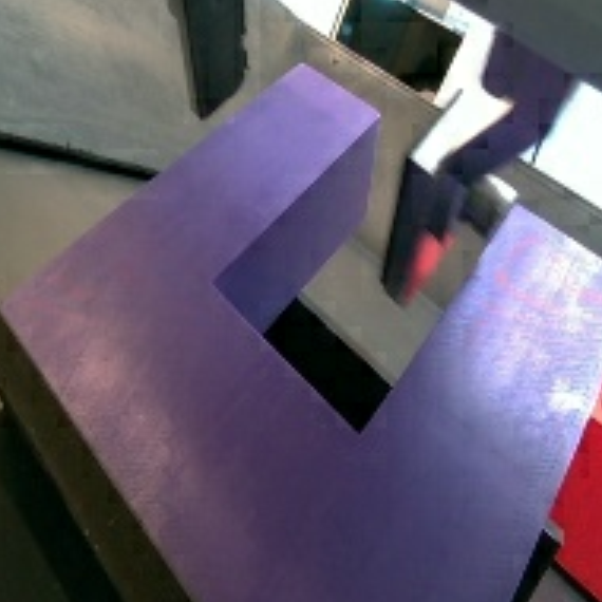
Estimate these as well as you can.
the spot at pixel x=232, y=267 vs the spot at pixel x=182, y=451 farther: the spot at pixel x=232, y=267
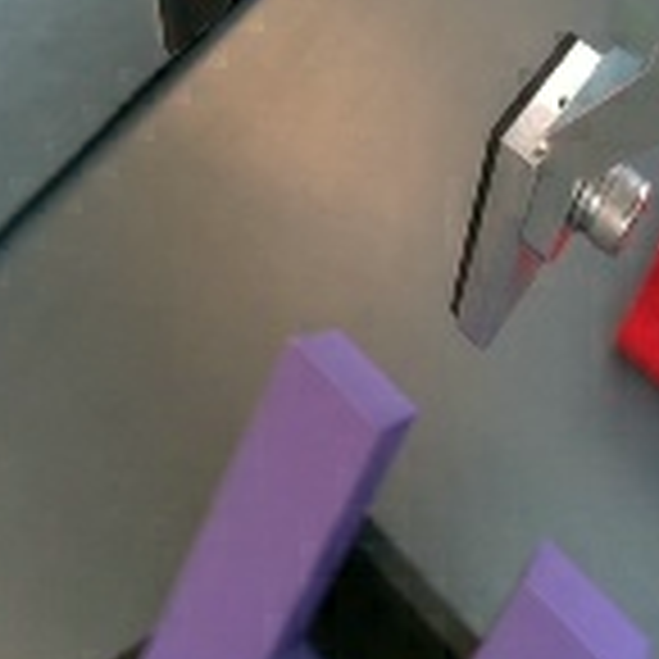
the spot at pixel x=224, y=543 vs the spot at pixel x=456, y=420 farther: the spot at pixel x=456, y=420
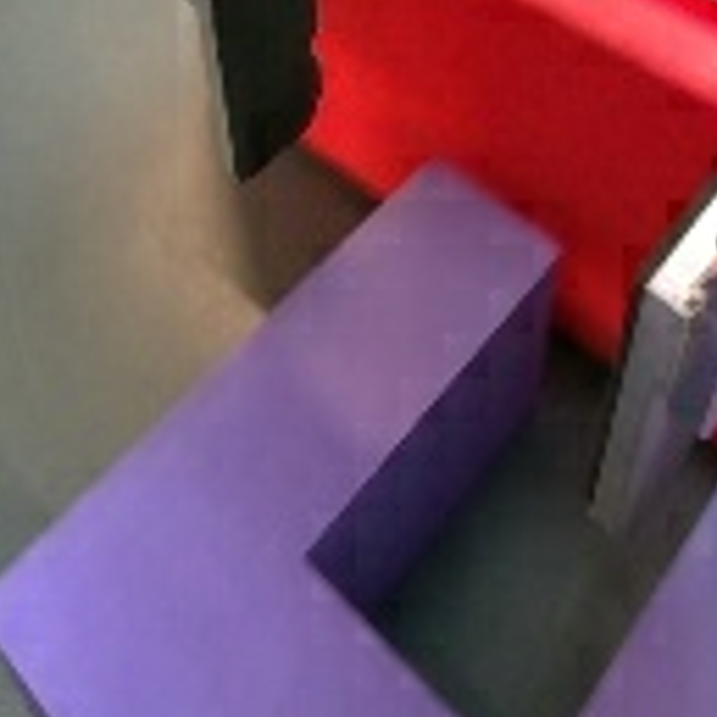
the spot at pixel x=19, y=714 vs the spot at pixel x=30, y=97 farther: the spot at pixel x=30, y=97
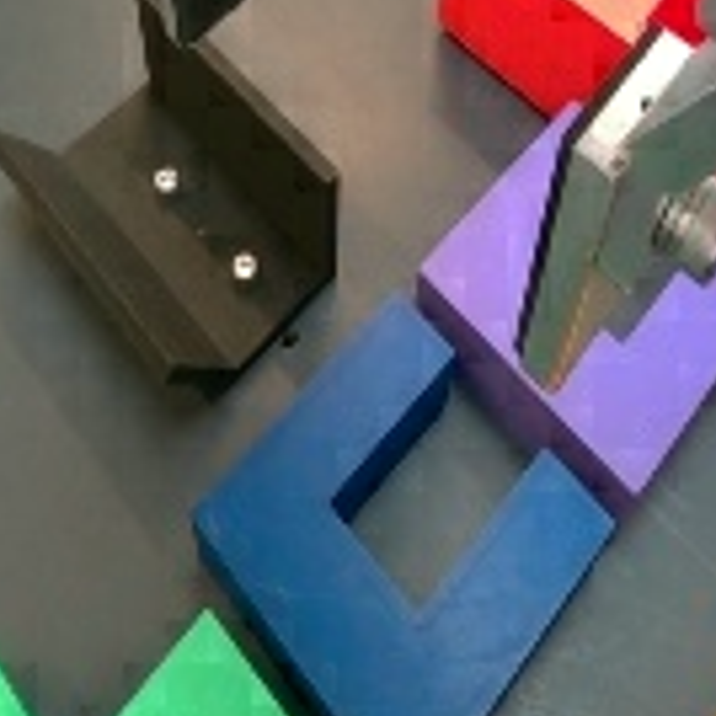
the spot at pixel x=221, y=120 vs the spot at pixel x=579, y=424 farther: the spot at pixel x=221, y=120
